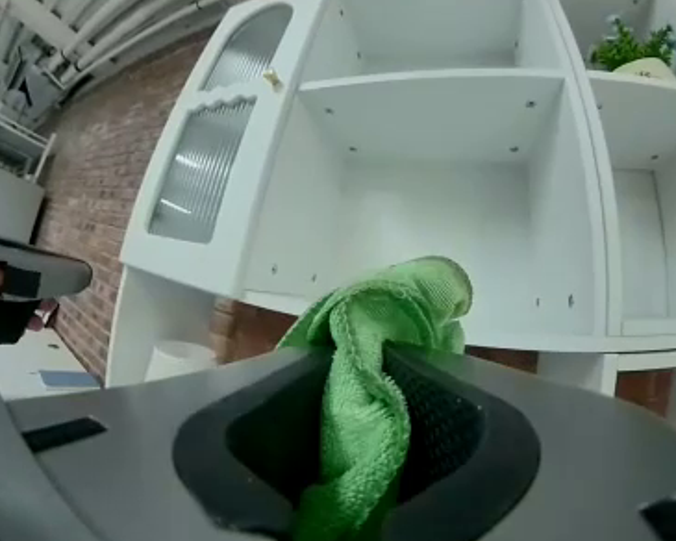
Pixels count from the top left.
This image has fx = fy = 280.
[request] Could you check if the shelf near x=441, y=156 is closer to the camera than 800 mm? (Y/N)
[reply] Y
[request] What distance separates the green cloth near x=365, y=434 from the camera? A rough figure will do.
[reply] 96 mm
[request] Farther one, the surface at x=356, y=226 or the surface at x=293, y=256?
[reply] the surface at x=356, y=226
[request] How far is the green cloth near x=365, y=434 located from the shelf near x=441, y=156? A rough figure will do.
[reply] 522 mm
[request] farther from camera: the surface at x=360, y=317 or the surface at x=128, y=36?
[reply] the surface at x=128, y=36
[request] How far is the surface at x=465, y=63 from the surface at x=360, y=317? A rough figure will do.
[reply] 711 mm
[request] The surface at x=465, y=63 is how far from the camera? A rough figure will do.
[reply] 510 mm
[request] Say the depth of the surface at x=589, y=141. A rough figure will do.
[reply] 214 mm
